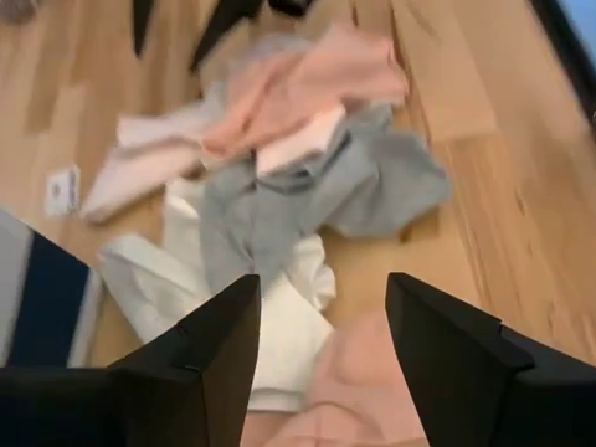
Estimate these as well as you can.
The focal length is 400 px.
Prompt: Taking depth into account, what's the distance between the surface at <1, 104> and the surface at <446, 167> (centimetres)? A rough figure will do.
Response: approx 52 cm

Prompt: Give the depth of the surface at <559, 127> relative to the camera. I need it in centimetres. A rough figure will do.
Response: About 32 cm.

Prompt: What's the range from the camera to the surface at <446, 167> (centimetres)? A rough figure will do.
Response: It's roughly 33 cm from the lens.

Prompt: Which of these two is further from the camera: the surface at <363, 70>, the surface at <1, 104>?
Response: The surface at <1, 104> is more distant.

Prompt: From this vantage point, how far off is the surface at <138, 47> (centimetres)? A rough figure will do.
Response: Close to 30 cm.

